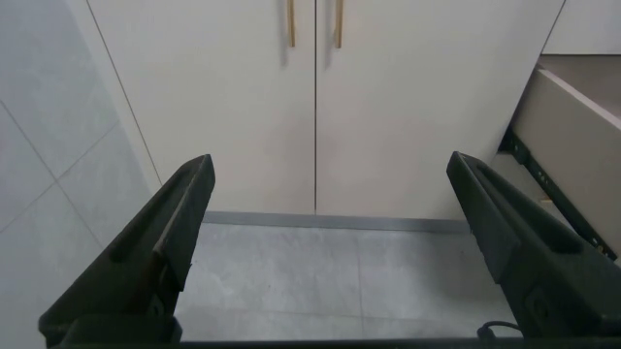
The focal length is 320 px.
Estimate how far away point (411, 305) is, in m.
0.824
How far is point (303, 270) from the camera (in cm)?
89.2
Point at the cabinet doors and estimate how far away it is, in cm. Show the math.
Location: (310, 97)
Opposite edges: (132, 107), (313, 107)
Size in pixels = 313 - 132 = 181 px
Physical size ≈ 39.0 cm
Depth = focal length × physical size / size in pixels = 320 × 39.0 / 181 = 69.0 cm
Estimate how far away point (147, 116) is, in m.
0.696
